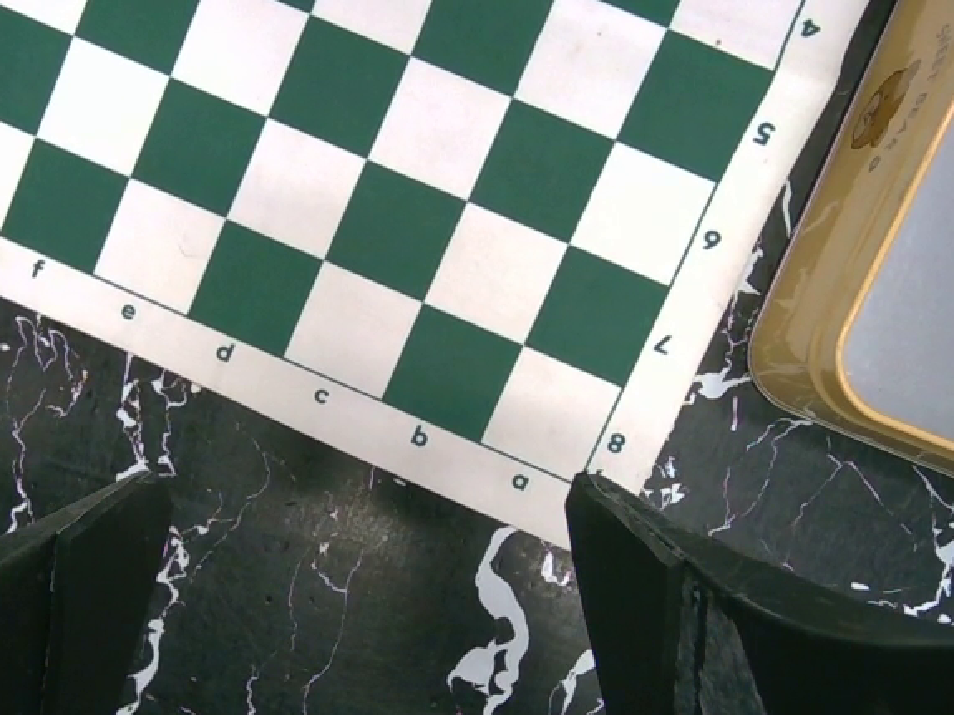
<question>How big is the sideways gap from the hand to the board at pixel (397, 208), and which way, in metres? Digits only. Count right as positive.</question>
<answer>0.008</answer>
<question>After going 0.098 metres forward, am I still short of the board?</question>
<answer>yes</answer>
